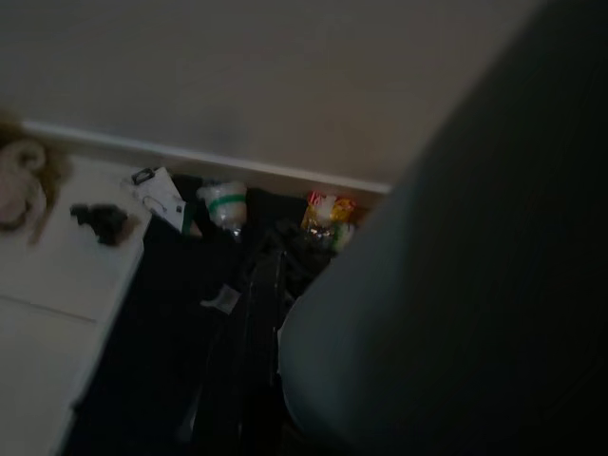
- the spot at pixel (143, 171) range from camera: 84 centimetres
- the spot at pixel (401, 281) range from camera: 11 centimetres
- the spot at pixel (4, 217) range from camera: 80 centimetres
